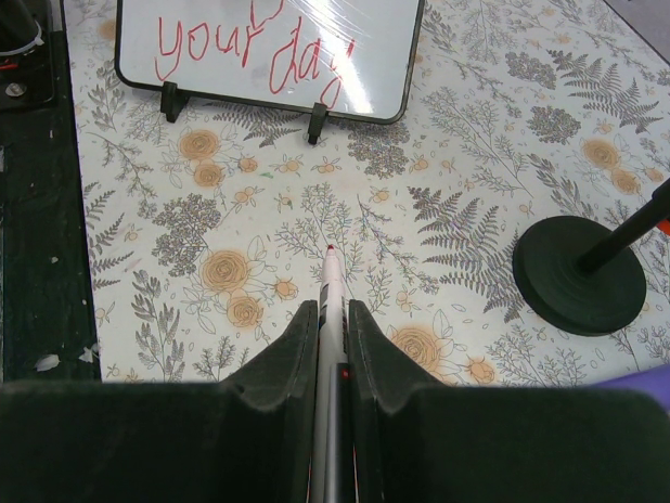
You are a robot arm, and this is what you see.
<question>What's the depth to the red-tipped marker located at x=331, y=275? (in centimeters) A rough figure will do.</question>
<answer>17</answer>
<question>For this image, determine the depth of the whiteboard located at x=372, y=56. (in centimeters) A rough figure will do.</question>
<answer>42</answer>
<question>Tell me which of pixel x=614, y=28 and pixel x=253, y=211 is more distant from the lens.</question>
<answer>pixel x=614, y=28</answer>
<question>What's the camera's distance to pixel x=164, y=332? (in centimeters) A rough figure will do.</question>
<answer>34</answer>
